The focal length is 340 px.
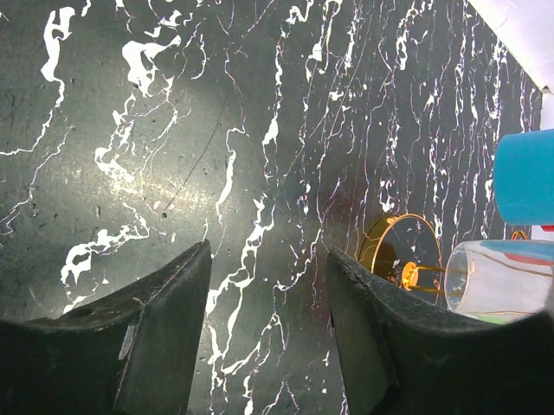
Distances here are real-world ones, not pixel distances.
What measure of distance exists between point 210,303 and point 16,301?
133 mm

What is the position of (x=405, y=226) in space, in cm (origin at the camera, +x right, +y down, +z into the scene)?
(17.5, 2.2, 43.9)

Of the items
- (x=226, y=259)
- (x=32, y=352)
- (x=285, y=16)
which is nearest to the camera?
(x=32, y=352)

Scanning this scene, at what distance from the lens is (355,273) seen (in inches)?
4.22

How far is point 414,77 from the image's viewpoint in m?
0.462

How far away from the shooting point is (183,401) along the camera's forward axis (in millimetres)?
107

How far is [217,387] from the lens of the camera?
286 mm

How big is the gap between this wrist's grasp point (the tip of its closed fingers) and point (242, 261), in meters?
0.155

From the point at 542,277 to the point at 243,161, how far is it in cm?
24.5

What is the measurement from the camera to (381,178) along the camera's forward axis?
1.368 feet

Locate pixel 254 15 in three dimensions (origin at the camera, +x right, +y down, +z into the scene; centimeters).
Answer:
(-1.5, -17.7, 30.8)

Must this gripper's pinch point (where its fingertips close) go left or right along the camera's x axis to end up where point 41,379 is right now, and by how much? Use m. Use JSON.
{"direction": "left", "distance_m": 0.030}

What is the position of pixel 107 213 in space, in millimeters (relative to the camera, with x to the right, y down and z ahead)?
(-114, 2, 235)

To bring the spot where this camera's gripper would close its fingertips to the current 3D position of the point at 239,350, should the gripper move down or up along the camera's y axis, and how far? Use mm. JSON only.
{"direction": "down", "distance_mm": 106}

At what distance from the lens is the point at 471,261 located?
10.90 inches

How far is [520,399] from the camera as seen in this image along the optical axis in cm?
3.7

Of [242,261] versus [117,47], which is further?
[242,261]

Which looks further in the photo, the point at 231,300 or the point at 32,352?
the point at 231,300

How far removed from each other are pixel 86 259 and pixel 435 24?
21.70 inches

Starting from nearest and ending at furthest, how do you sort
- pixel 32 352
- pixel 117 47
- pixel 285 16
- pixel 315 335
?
pixel 32 352 < pixel 117 47 < pixel 285 16 < pixel 315 335

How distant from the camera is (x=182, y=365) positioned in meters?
0.104

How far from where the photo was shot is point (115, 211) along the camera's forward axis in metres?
0.238

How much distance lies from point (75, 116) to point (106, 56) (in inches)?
1.90

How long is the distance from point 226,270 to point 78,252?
11.4 centimetres

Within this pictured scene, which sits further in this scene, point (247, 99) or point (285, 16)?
point (285, 16)

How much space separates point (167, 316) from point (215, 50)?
25.4 cm

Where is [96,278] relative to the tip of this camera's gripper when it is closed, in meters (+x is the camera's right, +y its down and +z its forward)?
(-0.118, 0.029, 0.082)
